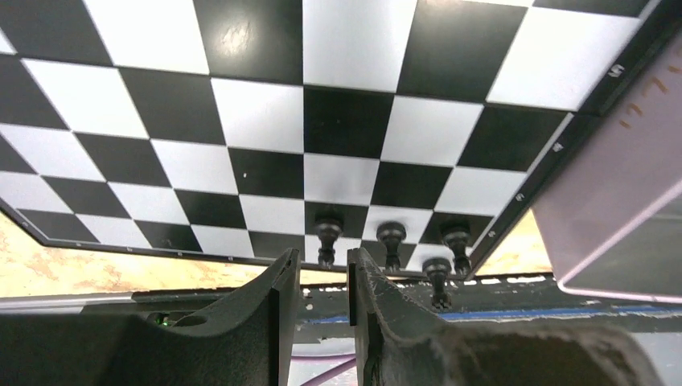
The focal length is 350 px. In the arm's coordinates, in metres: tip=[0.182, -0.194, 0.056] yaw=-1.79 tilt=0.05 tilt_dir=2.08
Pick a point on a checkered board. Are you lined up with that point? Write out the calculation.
Checkered board: pixel (207, 117)
Going straight down, the gripper lands at: (332, 202)
Error right in the picture ≈ -0.046 m
Error up in the picture ≈ 0.049 m
Picture right, in the arm's axes = (cos(yaw), sin(yaw)) = (cos(-1.79), sin(-1.79)) = (-0.217, -0.976)
Picture up, in the arm's axes = (-sin(yaw), cos(yaw)) = (0.976, -0.217)
Move = error right × picture right + error up × picture up = -0.046 × (-0.217, -0.976) + 0.049 × (0.976, -0.217) = (0.058, 0.034) m
Goal = tip + move = (0.182, -0.194) + (0.058, 0.034) = (0.240, -0.160) m
Length of the move = √(0.058² + 0.034²) = 0.067 m
Lined up (within 0.02 m)? 0.067 ≥ 0.02, so no
